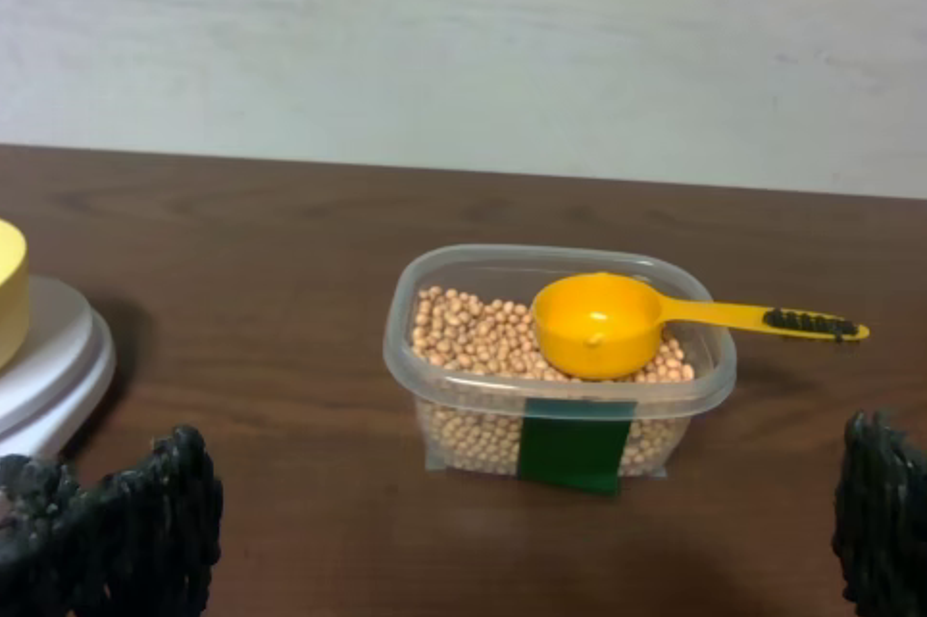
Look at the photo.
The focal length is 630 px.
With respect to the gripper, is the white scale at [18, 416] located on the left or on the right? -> From what I can see, left.
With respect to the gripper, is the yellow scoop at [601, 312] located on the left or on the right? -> From what I can see, right.
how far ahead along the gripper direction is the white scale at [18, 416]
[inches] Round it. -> Around 6 inches forward.
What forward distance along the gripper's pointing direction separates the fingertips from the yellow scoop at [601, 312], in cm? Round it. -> 19 centimeters from the fingertips.
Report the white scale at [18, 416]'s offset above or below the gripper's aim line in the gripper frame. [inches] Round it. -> The TCP, moving up or down in the gripper's frame to center on the white scale at [18, 416], needs to go 4 inches down.
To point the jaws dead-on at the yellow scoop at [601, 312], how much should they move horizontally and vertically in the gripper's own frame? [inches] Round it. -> The gripper should go 2 inches right and 3 inches down.
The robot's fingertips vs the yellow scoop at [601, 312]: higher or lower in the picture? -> The robot's fingertips are lower in the picture.
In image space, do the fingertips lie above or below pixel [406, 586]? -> In the photo, the fingertips are above pixel [406, 586].
